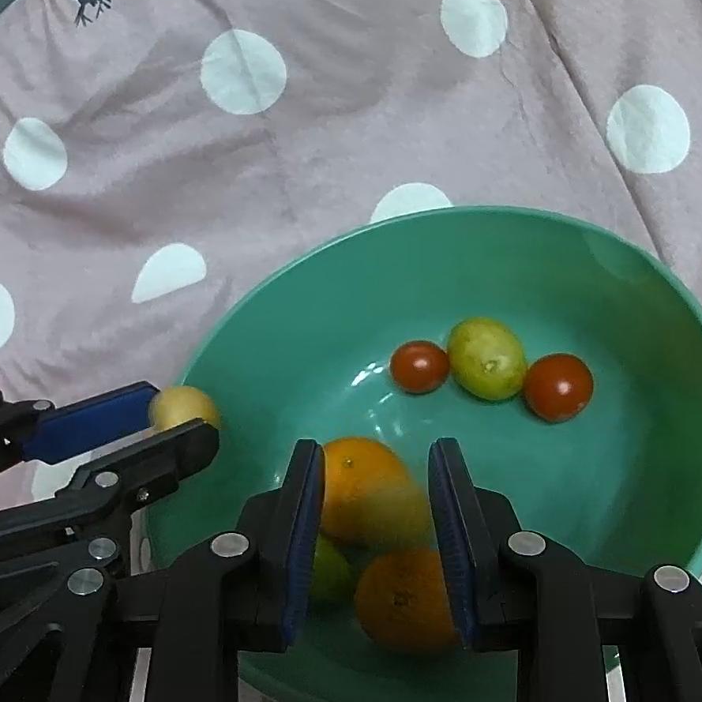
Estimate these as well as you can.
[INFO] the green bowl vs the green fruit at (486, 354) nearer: the green bowl
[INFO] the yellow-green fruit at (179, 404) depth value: 6.5 inches
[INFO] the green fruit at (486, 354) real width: 1.4 inches
